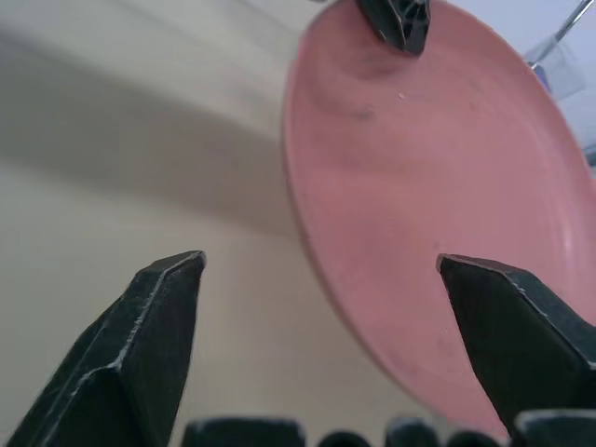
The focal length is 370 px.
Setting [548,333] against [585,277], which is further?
[585,277]

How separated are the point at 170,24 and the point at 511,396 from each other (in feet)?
0.84

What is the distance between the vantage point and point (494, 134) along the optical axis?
21.1cm

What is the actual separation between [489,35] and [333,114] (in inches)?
4.83

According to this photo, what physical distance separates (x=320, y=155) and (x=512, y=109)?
13.6cm

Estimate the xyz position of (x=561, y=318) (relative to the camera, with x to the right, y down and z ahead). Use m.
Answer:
(0.047, 0.016, 0.064)

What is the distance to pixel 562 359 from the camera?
0.199 feet

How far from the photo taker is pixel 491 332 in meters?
0.08

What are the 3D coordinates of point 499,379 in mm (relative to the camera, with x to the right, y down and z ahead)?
(43, 32, 77)

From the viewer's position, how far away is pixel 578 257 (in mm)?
196

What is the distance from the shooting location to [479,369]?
8.4cm

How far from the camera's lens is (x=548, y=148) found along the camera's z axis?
0.696ft

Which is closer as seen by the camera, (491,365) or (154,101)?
(491,365)

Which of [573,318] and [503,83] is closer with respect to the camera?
[573,318]

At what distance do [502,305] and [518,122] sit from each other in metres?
0.18

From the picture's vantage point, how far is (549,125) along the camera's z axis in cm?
21.5

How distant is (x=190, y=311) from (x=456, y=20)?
207 millimetres

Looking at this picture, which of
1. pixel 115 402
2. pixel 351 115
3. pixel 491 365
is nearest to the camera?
pixel 115 402

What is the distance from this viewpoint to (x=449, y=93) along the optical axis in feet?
0.65

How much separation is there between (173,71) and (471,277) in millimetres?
202

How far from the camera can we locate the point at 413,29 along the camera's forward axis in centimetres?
18.2

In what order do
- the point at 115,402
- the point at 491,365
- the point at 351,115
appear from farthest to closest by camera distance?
the point at 351,115 > the point at 491,365 > the point at 115,402

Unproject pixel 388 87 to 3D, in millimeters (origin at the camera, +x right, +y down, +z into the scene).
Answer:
(48, -69, 182)
